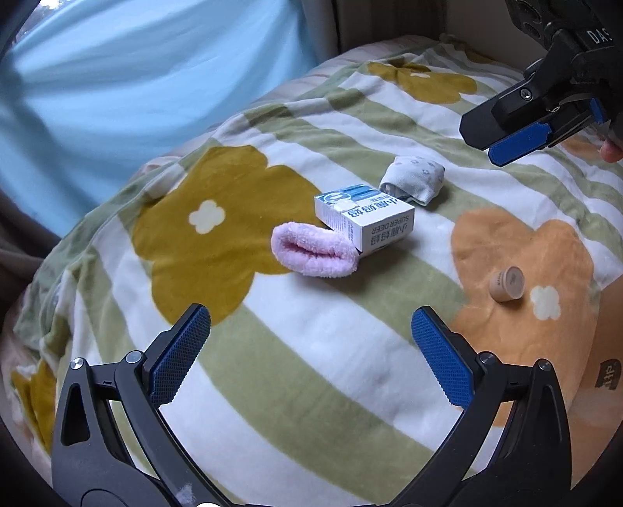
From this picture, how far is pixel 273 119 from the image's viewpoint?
1.282 feet

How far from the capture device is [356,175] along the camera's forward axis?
294 mm

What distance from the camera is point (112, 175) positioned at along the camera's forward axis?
0.491m

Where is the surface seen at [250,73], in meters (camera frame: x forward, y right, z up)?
(0.627, -0.201, 0.535)

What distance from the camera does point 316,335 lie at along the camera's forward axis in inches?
7.47

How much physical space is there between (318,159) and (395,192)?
11.4 cm

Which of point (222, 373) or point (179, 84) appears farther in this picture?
point (179, 84)

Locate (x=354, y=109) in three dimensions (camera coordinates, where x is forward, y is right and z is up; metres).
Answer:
(0.405, 0.079, 0.244)

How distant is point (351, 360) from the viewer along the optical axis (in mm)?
174

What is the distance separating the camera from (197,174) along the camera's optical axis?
0.317 metres

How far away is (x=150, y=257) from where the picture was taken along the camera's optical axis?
270 millimetres

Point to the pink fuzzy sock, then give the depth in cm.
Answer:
(315,252), 20.5 cm

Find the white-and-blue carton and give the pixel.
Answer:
(364, 222)

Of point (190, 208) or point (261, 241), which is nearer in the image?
point (261, 241)

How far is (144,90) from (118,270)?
50.3cm

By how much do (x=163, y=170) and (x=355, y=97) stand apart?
0.381 metres

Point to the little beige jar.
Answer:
[506,283]

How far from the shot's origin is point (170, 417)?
0.138 metres

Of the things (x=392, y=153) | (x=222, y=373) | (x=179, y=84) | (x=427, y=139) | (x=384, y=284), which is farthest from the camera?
(x=179, y=84)

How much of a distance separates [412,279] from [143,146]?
0.727m
